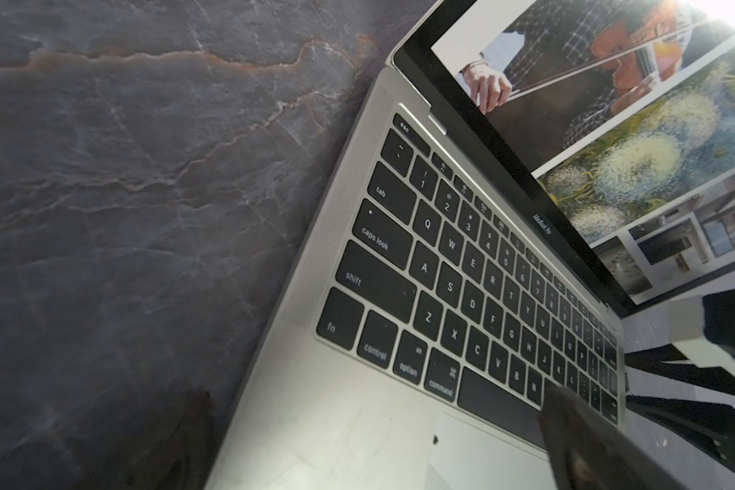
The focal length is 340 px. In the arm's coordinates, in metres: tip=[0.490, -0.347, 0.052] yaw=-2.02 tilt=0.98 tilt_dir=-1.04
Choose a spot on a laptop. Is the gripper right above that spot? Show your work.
Laptop: pixel (453, 302)
Going straight down, the gripper lands at: (317, 394)
Error right in the image ≈ 0.073 m
Error up in the image ≈ 0.030 m
Image right, in the arm's axes = (cos(yaw), sin(yaw)) = (cos(-2.02), sin(-2.02)) = (-0.434, -0.901)
Image up, in the arm's axes = (-sin(yaw), cos(yaw)) = (0.901, -0.434)
Move = error right × image right + error up × image up = 0.073 × (-0.434, -0.901) + 0.030 × (0.901, -0.434) = (-0.005, -0.079) m
Goal = tip + move = (0.490, -0.347) + (-0.005, -0.079) = (0.485, -0.426) m
Distance to move = √((-0.005)² + (-0.079)²) = 0.079 m
Lined up (within 0.02 m)? 0.079 ≥ 0.02, so no
